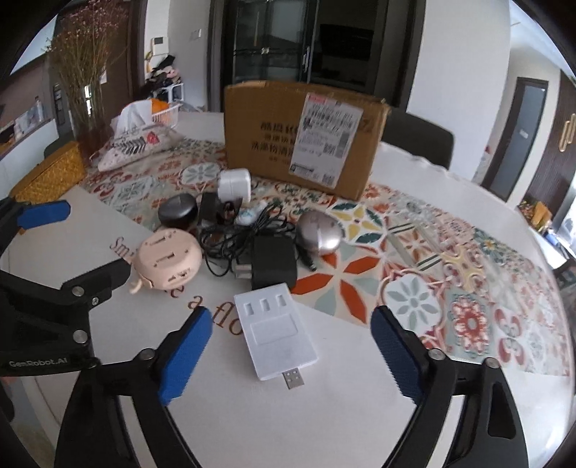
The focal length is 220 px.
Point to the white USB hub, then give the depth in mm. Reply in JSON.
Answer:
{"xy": [277, 335], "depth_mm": 162}

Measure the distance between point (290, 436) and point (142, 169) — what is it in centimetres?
50.6

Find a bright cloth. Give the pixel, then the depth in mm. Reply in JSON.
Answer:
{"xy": [450, 274], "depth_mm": 241}

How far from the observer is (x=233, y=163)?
1.152 feet

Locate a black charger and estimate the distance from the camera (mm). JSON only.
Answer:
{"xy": [274, 263], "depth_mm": 197}

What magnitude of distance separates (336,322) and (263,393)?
0.09 m

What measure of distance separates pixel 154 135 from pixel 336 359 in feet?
1.82

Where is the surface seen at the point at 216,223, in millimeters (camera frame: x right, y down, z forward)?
(-84, -28, 242)

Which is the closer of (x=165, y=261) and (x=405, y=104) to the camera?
(x=165, y=261)

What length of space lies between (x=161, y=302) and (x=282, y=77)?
174.9cm

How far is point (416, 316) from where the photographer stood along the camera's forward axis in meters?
0.20

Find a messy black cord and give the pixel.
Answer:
(234,234)

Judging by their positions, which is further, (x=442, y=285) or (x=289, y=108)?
(x=289, y=108)

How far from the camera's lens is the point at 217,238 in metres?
0.23

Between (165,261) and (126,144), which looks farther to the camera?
(126,144)

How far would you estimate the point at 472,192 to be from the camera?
0.46 m

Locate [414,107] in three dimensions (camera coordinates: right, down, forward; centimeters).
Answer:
(76.4, -87.3, 101.3)

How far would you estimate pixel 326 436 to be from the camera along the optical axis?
0.12m

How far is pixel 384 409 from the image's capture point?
0.442 feet

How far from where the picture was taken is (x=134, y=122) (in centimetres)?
36.8

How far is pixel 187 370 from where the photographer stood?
0.248 feet
